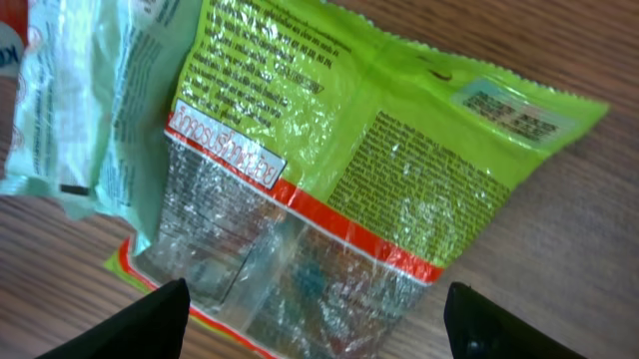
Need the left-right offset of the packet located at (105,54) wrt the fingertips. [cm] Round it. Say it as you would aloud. Left: seven centimetres
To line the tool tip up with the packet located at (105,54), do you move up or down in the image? Up
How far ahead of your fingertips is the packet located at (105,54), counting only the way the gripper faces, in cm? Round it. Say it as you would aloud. Five centimetres
